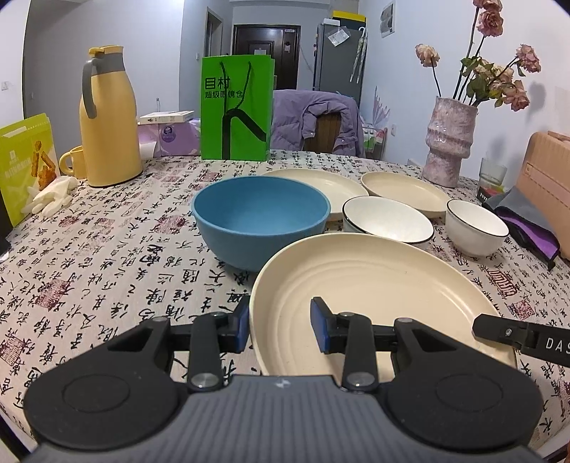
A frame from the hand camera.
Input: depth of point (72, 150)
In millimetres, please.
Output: It's roughly 528 millimetres from the lens.
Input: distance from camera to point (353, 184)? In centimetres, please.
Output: 49 centimetres.
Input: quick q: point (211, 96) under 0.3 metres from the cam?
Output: no
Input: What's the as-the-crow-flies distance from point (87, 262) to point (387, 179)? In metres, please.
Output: 0.60 metres or so.
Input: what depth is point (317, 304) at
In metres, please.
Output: That's 0.13 metres.
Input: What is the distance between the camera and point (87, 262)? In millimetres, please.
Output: Looks like 278 millimetres.
